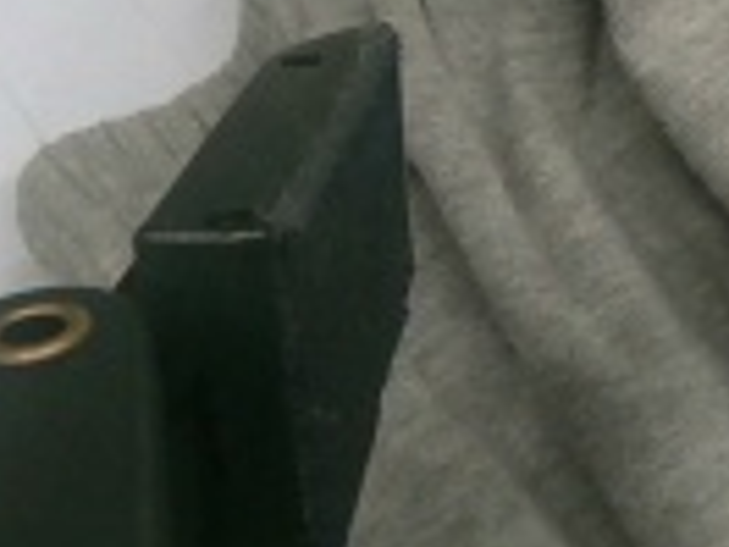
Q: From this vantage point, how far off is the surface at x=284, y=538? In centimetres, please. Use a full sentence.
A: The estimated depth of the surface at x=284, y=538 from the camera is 9 centimeters.
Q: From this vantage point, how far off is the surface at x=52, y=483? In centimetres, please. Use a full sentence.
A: The estimated depth of the surface at x=52, y=483 from the camera is 7 centimeters.
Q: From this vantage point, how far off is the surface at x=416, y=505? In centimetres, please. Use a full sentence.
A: The estimated depth of the surface at x=416, y=505 from the camera is 14 centimeters.
